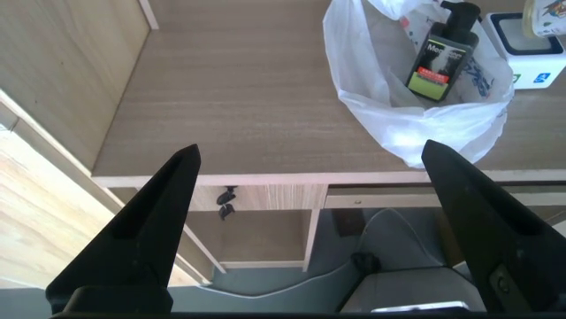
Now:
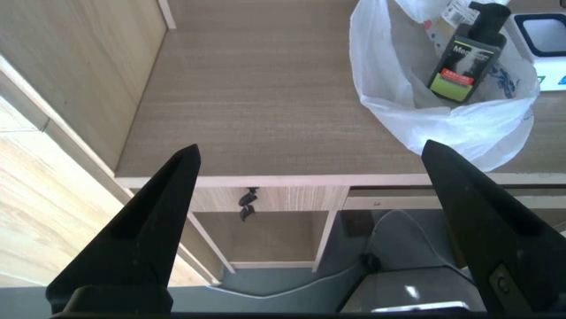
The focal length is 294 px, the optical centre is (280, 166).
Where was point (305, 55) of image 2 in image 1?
[286, 54]
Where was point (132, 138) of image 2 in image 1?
[110, 138]
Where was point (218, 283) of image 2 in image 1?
[209, 283]
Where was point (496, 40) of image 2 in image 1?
[468, 38]
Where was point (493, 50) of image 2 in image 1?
[466, 49]
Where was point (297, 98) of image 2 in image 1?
[276, 97]
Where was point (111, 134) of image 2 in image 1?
[88, 133]
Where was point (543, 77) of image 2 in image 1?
[518, 75]
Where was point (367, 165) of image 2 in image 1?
[343, 163]
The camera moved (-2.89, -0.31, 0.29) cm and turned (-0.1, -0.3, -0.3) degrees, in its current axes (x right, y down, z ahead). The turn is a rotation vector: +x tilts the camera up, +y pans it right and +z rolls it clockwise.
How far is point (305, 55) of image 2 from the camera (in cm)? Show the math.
Same point in image 1: (286, 54)
Lens distortion: small
With the camera's turn undone = (286, 54) rotated by (0.1, 0.3, 0.3) degrees = (288, 53)
Parallax in x = 288 − 305 = -17 px
Pixels from centre = 288 − 280 = 8 px
Depth = (focal length × move right − pixels from centre × move ahead) / parallax = (294 × (-2.89) − 8 × 0.29) / (-17) = (-849.66 − 2.32) / (-17) = -851.98 / (-17) = 50.1 cm
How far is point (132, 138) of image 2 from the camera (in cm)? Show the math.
Same point in image 1: (110, 138)
Lens distortion: small
With the camera's turn undone = (110, 138) rotated by (0.1, 0.3, 0.3) degrees = (112, 137)
Parallax in x = 112 − 132 = -20 px
Pixels from centre = 112 − 280 = -168 px
Depth = (focal length × move right − pixels from centre × move ahead) / parallax = (294 × (-2.89) − (-168) × 0.29) / (-20) = (-849.66 − (-48.72)) / (-20) = -800.94 / (-20) = 40.0 cm
